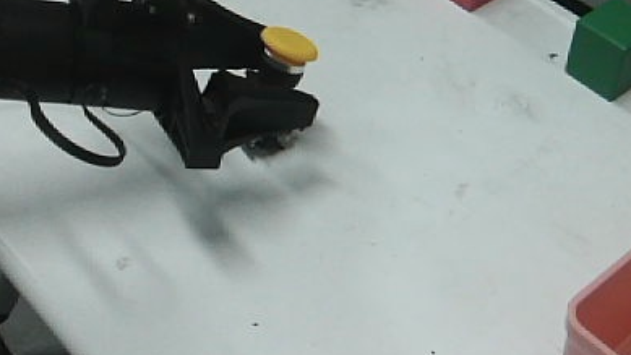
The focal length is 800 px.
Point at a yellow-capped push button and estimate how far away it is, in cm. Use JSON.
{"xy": [283, 42], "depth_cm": 51.4}
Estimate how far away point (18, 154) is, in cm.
54.4
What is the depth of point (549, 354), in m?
0.479
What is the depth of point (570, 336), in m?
0.378
